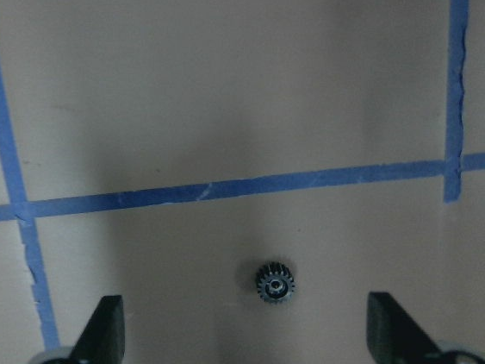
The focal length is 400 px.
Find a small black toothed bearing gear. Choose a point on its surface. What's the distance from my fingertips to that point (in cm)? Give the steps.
Where the fingertips would meet: at (242, 302), depth ~ 16.0 cm
Small black toothed bearing gear: at (275, 282), depth ~ 23.4 cm
Forward = object depth - fingertip depth = 23.4 - 16.0 = 7.4 cm
Right of the fingertips ~ 2.5 cm
Down from the fingertips ~ 1.5 cm
Straight-line distance = sqrt(forward**2 + right**2 + down**2) = sqrt(7.4**2 + 2.5**2 + 1.5**2) = 8.0 cm
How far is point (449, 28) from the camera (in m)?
0.206
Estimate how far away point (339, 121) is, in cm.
21.6
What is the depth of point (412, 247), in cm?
23.3
